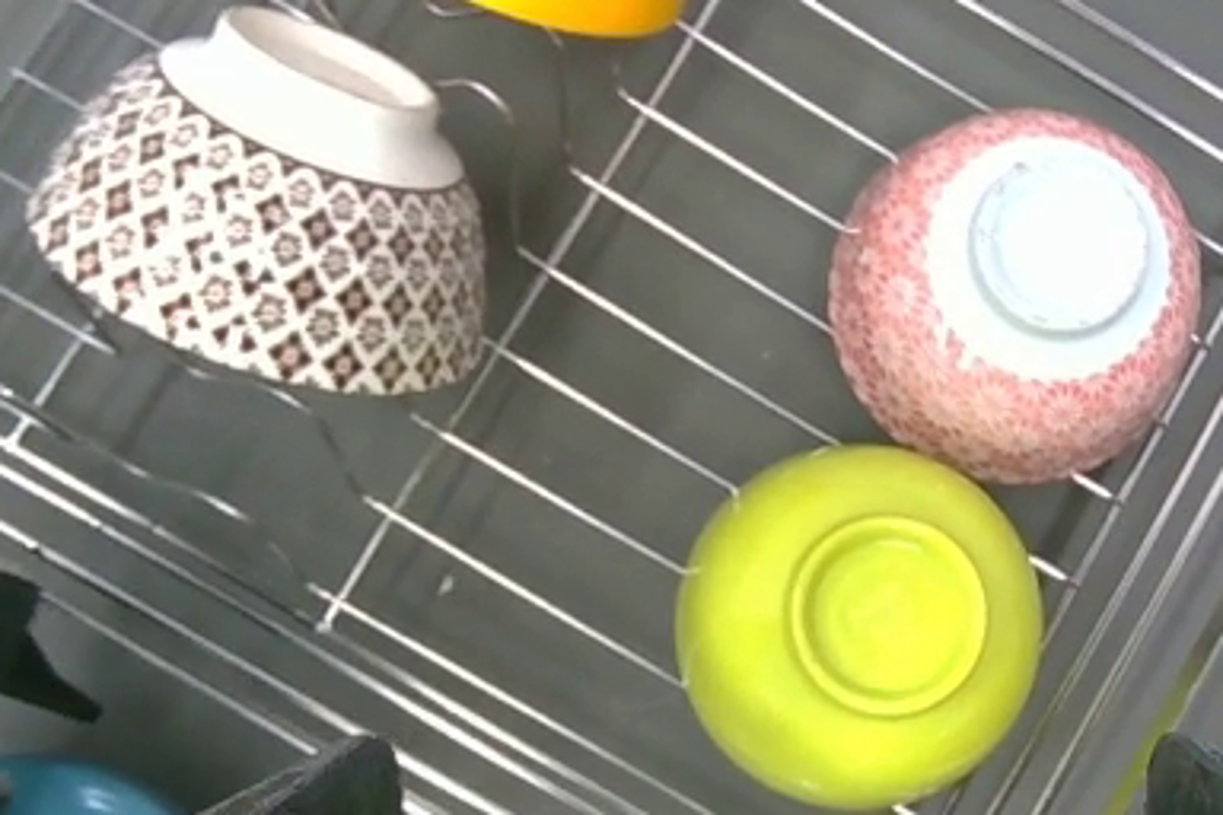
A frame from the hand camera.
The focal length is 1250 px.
In reality, the lime green bowl at (855, 609) is 103 mm wide.
Comparing the dish rack and the pink patterned bowl at (1017, 265), the smaller distance from the camera belongs to the pink patterned bowl.
